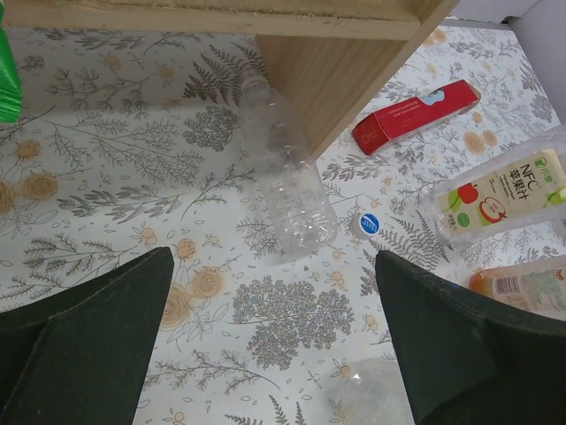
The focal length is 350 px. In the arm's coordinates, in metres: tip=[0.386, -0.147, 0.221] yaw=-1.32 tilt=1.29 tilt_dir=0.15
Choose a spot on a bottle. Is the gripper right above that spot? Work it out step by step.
Bottle: at (287, 177)
Going straight down, the gripper lands at: (202, 312)
Error right in the picture ≈ 0.076 m
Error up in the picture ≈ 0.145 m
Picture right, in the arm's axes = (cos(yaw), sin(yaw)) = (cos(-1.32), sin(-1.32)) = (0.248, -0.969)
Picture up, in the arm's axes = (-sin(yaw), cos(yaw)) = (0.969, 0.248)
Move = error right * picture right + error up * picture up = 0.076 * (0.248, -0.969) + 0.145 * (0.969, 0.248) = (0.159, -0.038) m
New position = tip + move = (0.386, -0.147) + (0.159, -0.038) = (0.545, -0.185) m
Length of the move = sqrt(0.159^2 + (-0.038)^2) = 0.163 m
Lined up (within 0.02 m)? 0.163 >= 0.02, so no
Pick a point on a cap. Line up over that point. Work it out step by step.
Cap: at (364, 227)
Going straight down, the gripper lands at: (202, 312)
Error right in the picture ≈ 0.172 m
Error up in the picture ≈ 0.100 m
Picture right, in the arm's axes = (cos(yaw), sin(yaw)) = (cos(-1.32), sin(-1.32)) = (0.248, -0.969)
Picture up, in the arm's axes = (-sin(yaw), cos(yaw)) = (0.969, 0.248)
Move = error right * picture right + error up * picture up = 0.172 * (0.248, -0.969) + 0.100 * (0.969, 0.248) = (0.140, -0.142) m
New position = tip + move = (0.386, -0.147) + (0.140, -0.142) = (0.526, -0.289) m
Length of the move = sqrt(0.140^2 + (-0.142)^2) = 0.199 m
Already lined up (within 0.02 m)? 0.199 >= 0.02, so no
